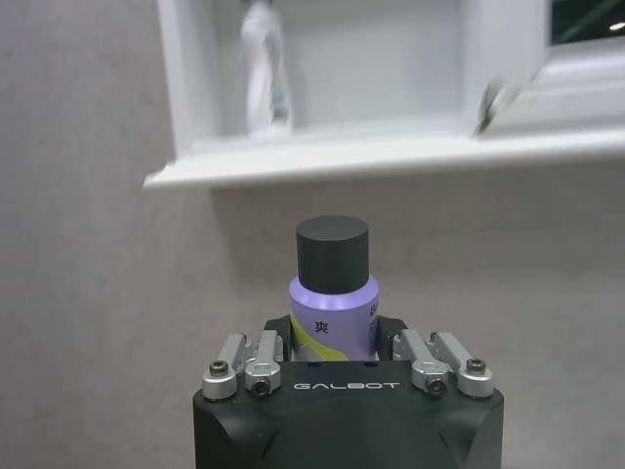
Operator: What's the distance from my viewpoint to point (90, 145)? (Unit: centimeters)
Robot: About 55.4 centimetres from the camera.
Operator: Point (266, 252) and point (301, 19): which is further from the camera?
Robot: point (266, 252)
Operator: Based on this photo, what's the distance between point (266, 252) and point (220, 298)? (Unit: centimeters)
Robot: Estimated: 10.1 centimetres.
